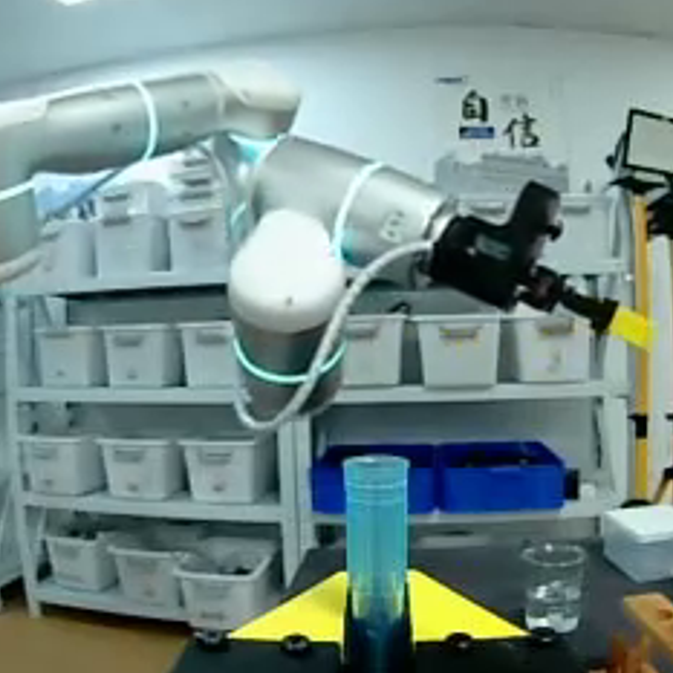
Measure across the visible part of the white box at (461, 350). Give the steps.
Real span ≈ 25.3 cm
Endpoints: (420, 350), (498, 350)
Span in the image = 498 − 420 = 78 px
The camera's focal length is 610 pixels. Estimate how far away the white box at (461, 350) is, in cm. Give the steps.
Distance from the camera = focal length × real span / span in the image = 610 × 25.3 / 78 = 197.9 cm
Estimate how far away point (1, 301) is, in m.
2.38
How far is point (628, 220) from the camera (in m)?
1.92
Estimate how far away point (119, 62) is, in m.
2.71
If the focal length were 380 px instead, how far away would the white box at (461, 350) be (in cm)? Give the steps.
Distance from the camera = focal length × real span / span in the image = 380 × 25.3 / 78 = 123.3 cm
